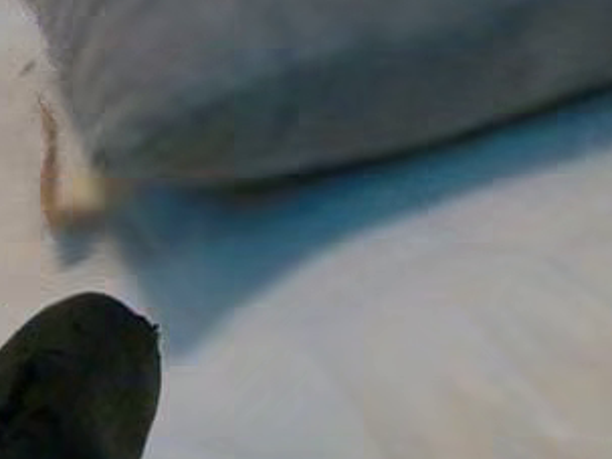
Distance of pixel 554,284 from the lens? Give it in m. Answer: approx. 0.303 m
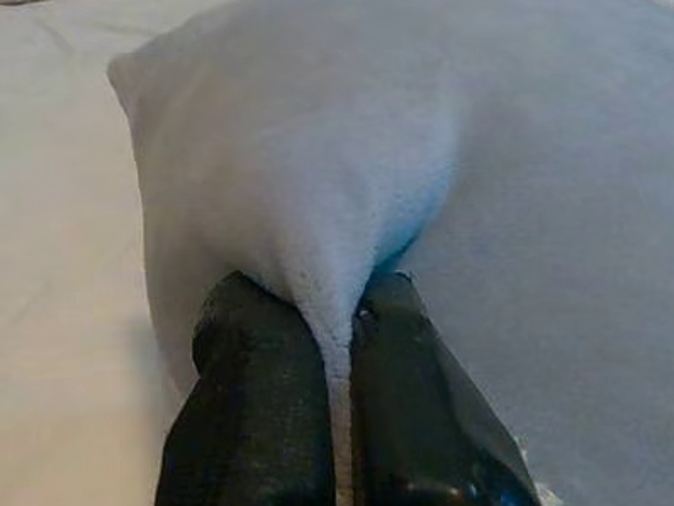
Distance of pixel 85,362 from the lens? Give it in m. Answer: approx. 0.413 m
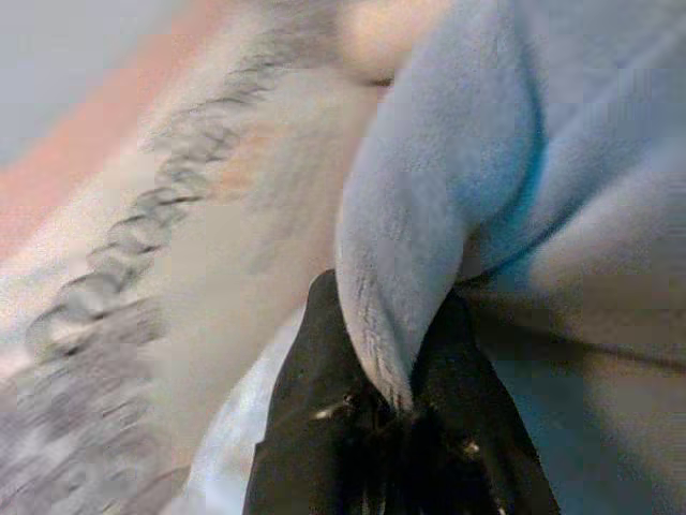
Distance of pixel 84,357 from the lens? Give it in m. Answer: approx. 0.447 m
